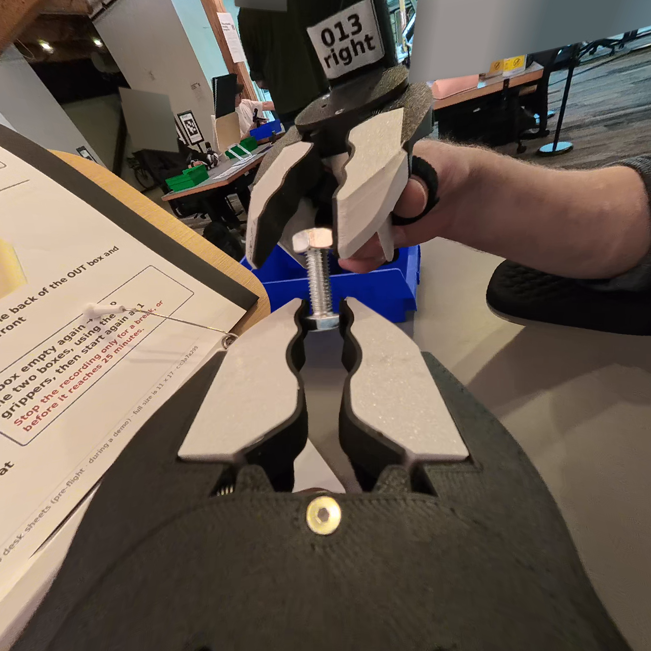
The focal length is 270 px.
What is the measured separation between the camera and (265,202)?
5.24 inches

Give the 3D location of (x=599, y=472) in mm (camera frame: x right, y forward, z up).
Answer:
(220, 220, -118)

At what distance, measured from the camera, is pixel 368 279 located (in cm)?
34.6

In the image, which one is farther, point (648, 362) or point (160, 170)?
point (160, 170)

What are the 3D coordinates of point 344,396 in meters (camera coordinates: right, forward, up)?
(0.005, 0.077, -0.020)

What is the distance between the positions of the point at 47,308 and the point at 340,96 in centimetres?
22.9

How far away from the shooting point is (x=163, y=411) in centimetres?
7.2

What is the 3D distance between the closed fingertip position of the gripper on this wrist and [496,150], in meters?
3.254

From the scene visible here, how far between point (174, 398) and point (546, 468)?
0.295 meters

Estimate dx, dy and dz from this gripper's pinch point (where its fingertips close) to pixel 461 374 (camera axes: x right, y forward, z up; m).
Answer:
(0.158, 0.174, -0.067)

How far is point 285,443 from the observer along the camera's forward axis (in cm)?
7.0

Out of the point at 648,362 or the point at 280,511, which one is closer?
the point at 280,511

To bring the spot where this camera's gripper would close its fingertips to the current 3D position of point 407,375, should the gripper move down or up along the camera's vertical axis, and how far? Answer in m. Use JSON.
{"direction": "down", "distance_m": 0.026}

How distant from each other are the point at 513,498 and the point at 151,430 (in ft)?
0.270

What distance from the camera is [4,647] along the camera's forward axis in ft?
0.352

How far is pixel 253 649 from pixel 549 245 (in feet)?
1.099

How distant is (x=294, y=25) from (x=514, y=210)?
245.6cm

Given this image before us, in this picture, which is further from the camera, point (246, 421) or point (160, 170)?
point (160, 170)

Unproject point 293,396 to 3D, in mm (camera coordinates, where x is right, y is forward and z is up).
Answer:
(-9, 76, -20)

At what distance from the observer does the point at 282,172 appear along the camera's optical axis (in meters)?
0.146

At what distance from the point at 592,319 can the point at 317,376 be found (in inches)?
12.82

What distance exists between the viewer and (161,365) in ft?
0.595

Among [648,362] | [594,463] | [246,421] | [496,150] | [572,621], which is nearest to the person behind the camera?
[572,621]

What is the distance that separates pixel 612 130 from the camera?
2213mm

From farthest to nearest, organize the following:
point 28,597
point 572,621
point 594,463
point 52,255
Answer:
point 594,463 > point 52,255 > point 28,597 > point 572,621

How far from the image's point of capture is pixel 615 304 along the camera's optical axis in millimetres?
299

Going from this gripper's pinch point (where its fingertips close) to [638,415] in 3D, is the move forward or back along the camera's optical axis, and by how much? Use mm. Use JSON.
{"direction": "forward", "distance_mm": 96}
